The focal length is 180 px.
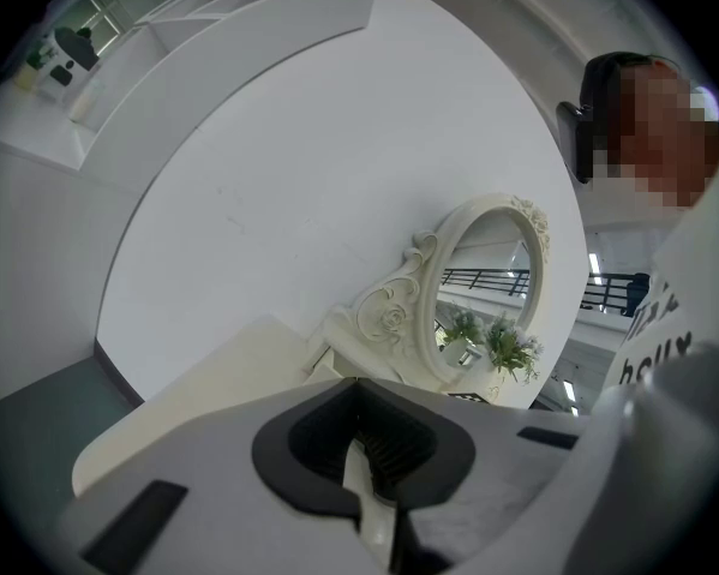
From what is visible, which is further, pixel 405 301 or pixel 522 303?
pixel 522 303

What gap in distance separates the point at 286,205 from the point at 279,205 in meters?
0.02

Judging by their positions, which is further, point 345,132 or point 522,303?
point 522,303

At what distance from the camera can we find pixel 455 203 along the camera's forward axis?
1.551 ft

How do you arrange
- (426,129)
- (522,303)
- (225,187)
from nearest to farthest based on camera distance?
(225,187) → (426,129) → (522,303)

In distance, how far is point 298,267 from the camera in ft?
1.40

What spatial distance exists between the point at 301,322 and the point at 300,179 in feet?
1.19

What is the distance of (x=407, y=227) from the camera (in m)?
0.46

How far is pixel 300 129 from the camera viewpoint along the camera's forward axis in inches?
15.36

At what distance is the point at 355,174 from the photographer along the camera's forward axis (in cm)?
42.6

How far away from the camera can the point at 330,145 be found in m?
0.41

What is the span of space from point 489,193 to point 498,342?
0.44 meters

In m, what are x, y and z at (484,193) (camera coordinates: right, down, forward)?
(0.403, -0.303, 0.483)

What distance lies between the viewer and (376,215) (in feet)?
1.46

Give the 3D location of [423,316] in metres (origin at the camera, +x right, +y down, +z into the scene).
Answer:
(0.160, 0.072, 0.438)

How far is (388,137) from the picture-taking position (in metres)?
0.43

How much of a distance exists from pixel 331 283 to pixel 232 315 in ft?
0.89
